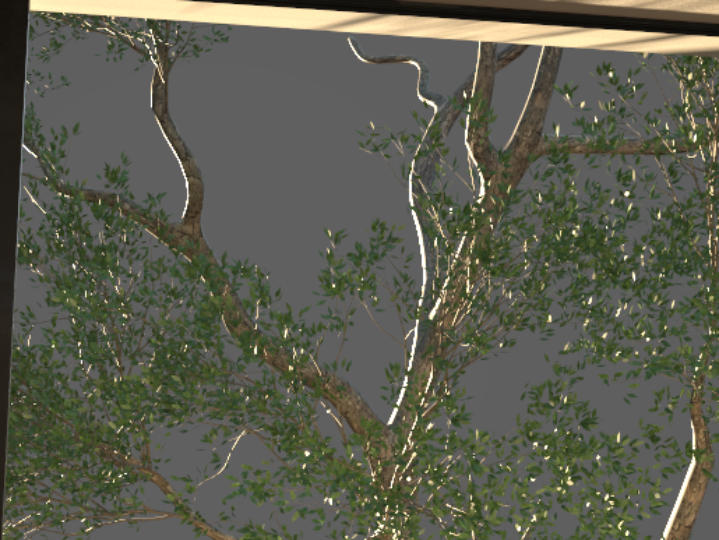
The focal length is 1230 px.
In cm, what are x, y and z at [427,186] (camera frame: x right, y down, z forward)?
(81, -99, 1466)

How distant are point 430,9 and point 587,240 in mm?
4868

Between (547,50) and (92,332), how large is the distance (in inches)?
205

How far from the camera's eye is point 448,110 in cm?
1524

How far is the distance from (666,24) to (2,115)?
6.52 feet

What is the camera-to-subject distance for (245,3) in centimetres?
369

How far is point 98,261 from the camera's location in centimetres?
940

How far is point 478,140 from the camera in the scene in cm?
1209

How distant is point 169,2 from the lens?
3935 millimetres

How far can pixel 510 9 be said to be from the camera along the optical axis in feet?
12.2

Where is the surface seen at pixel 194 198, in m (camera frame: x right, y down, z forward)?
(-1.52, -0.65, 11.39)

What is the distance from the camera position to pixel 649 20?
3.76 m

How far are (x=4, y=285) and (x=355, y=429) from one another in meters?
9.46

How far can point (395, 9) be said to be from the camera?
3727mm

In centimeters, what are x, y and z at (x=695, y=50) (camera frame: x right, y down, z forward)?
(120, -78, 446)

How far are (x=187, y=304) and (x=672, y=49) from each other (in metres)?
5.86

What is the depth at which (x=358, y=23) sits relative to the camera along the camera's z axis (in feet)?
13.7
